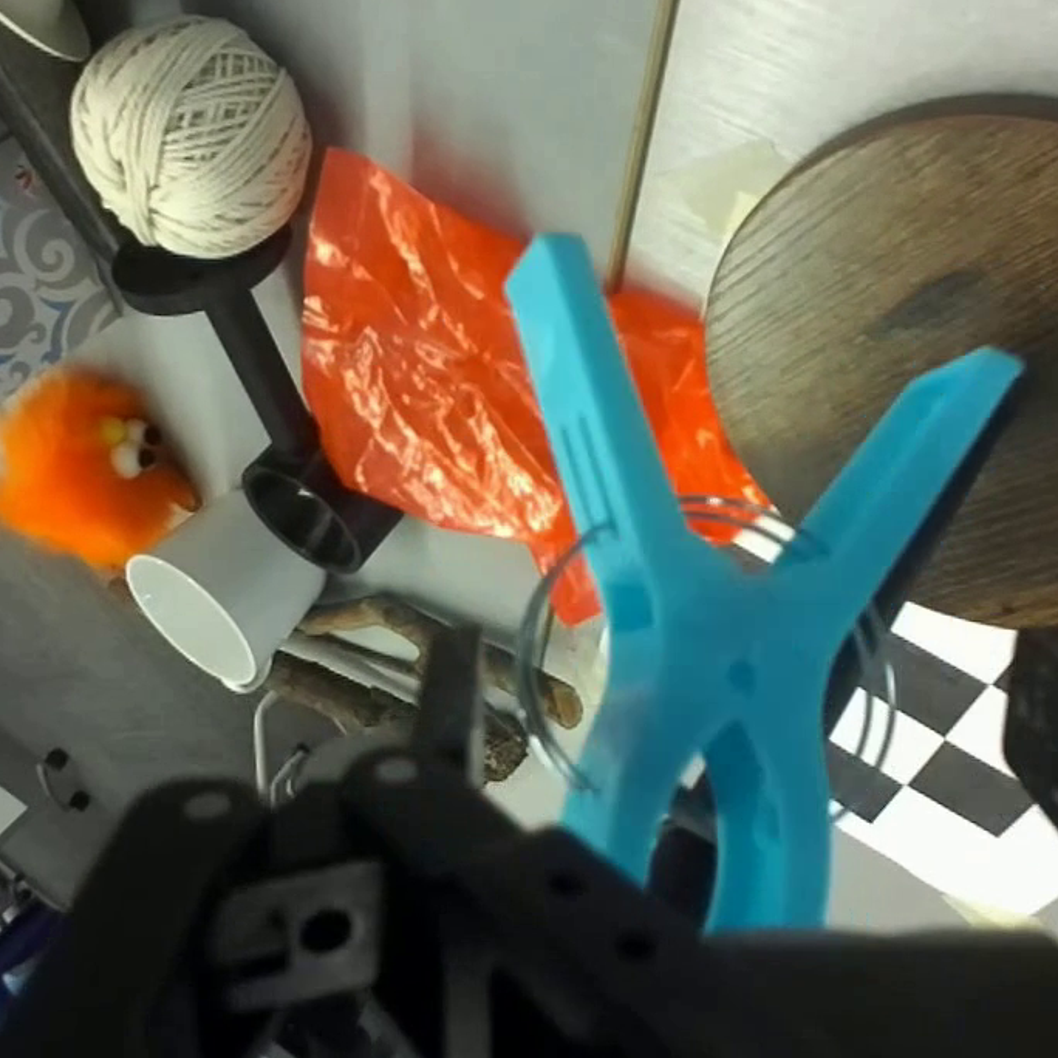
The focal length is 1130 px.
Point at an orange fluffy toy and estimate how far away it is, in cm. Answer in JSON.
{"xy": [90, 492], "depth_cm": 61.7}
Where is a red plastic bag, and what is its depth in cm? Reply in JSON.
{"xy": [413, 364], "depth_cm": 43.1}
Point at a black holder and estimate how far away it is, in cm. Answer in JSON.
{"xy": [330, 523], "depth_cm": 53.0}
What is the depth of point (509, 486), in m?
0.441
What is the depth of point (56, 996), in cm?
8.7
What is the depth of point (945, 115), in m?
0.272
